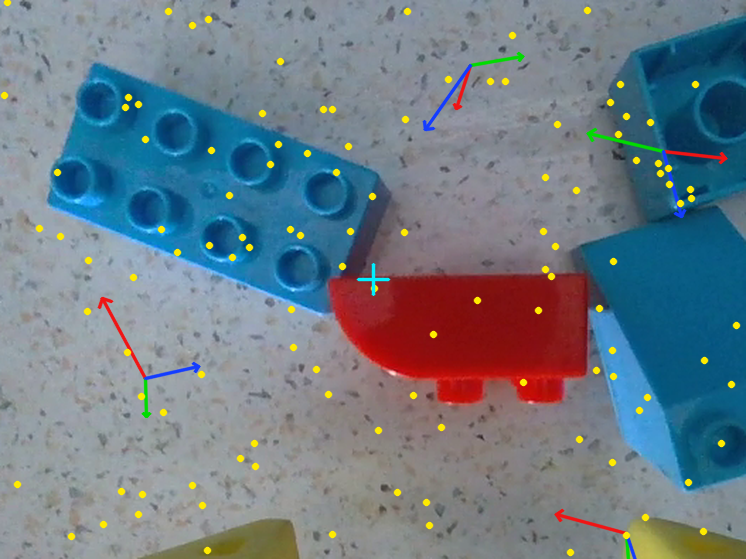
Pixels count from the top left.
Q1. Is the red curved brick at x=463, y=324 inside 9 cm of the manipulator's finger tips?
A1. Yes

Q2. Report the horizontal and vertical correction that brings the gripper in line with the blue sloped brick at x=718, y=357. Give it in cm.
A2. 4.4 cm right, then 2.8 cm up

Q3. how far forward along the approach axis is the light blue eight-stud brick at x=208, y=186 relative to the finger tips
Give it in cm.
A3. 4.6 cm

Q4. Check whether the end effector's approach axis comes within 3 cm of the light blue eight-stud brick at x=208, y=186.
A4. No

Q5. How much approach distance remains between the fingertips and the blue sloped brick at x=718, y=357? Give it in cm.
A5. 1.5 cm

